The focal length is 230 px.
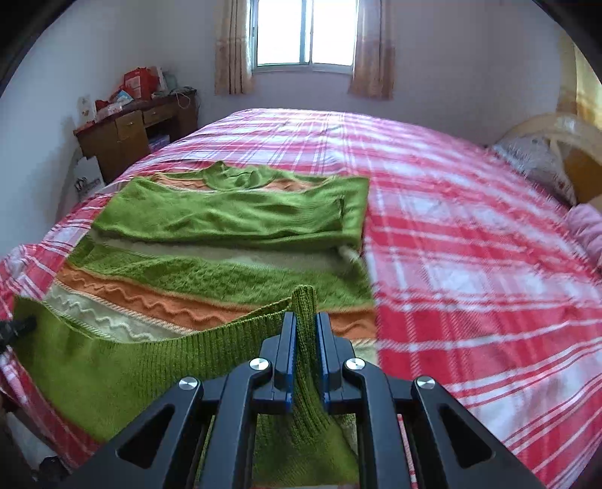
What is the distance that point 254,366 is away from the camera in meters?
0.073

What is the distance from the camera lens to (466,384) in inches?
5.37

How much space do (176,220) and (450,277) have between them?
347mm

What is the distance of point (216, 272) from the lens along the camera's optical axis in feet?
0.698

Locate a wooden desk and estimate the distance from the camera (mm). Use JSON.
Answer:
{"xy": [128, 139], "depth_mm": 1146}

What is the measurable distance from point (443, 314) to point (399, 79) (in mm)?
2171

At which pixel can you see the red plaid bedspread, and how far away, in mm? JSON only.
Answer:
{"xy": [470, 233], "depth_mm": 296}

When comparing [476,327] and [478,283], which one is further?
[478,283]

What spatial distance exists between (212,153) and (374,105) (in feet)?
6.044

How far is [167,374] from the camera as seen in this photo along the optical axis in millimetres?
112

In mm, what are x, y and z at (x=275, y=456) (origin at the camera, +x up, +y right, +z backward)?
(-98, -14, -83)

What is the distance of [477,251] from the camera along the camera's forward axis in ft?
0.868

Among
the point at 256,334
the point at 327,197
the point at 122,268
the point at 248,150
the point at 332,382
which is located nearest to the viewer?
the point at 332,382

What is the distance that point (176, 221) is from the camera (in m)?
0.262

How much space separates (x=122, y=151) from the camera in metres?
1.137

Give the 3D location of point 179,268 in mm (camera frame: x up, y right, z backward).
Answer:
(-10, -129, -216)

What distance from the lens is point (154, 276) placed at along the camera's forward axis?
0.673 feet

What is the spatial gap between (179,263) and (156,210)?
132 millimetres

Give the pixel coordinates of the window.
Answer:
(304,34)

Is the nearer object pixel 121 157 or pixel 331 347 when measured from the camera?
pixel 331 347
